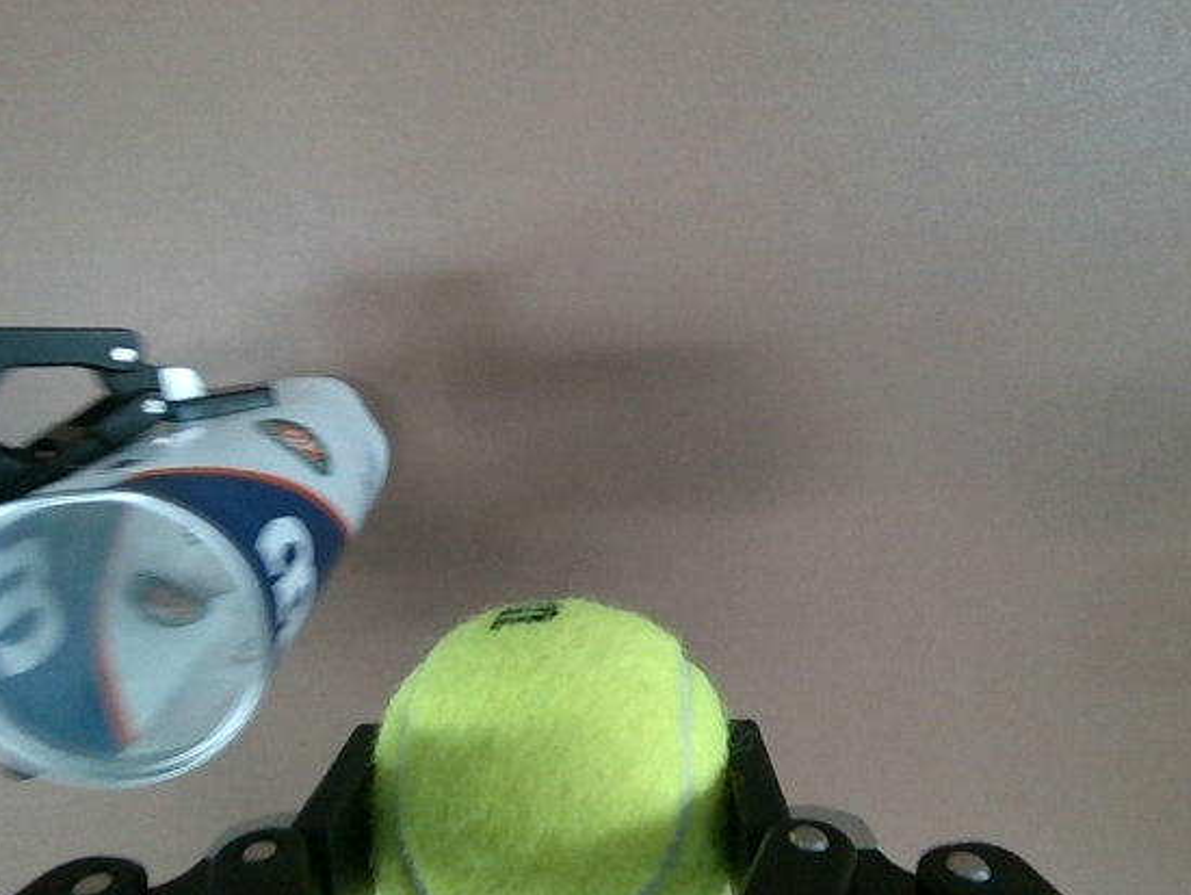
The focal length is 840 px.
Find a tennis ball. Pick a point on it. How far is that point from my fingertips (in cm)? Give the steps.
Where the fingertips would meet: at (556, 757), depth ≈ 16.4 cm
Tennis ball: at (551, 750), depth ≈ 12.5 cm
Forward = object depth − fingertip depth = 12.5 − 16.4 = -3.9 cm
Right of the fingertips ≈ 0.2 cm
Down from the fingertips ≈ -1.5 cm
Total distance = √(forward² + right² + down²) = √((-3.9)² + 0.2² + (-1.5)²) = 4.2 cm
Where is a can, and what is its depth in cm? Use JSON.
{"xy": [109, 620], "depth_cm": 25.6}
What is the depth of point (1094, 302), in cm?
33.3
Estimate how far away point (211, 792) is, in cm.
48.8
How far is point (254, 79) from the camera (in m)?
0.380
